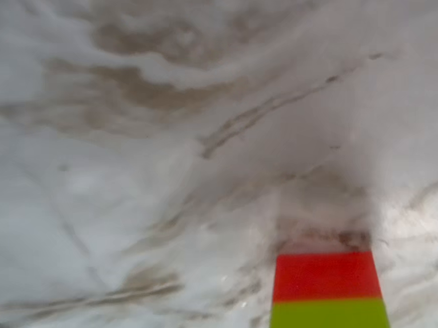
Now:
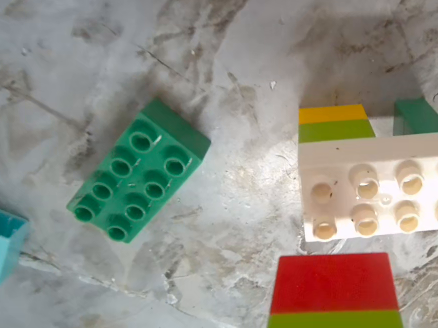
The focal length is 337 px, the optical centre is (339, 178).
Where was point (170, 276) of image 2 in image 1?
out of view
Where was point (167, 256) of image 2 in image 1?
out of view
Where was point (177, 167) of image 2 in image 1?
out of view
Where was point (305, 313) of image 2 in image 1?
moved
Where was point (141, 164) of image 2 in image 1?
out of view
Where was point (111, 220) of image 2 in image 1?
out of view
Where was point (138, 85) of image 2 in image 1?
out of view
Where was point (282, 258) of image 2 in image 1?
moved
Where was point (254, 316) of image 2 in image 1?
out of view
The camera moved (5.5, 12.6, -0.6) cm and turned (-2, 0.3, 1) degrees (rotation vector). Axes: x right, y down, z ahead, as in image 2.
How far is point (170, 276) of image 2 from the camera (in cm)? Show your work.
Match in image 1: out of view, so can't triangulate
Depth by eye ~ 21.2 cm
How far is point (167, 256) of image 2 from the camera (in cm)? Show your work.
Match in image 1: out of view, so can't triangulate
Depth by eye ~ 20.4 cm
